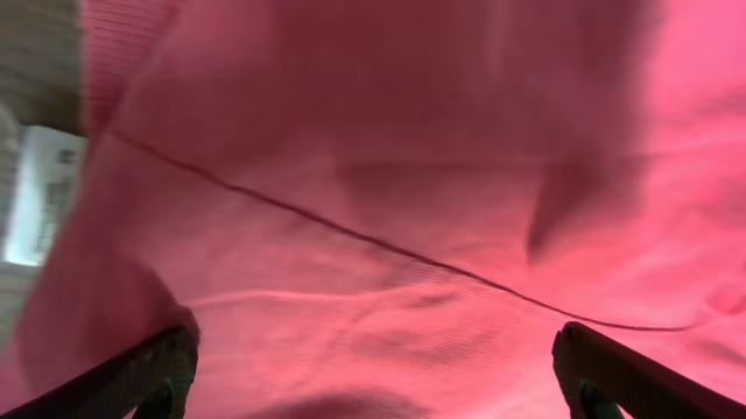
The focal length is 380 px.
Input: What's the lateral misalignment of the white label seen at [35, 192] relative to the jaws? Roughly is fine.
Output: Roughly 3 in to the left.
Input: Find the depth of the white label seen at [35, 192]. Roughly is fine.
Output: About 3 in from the camera.
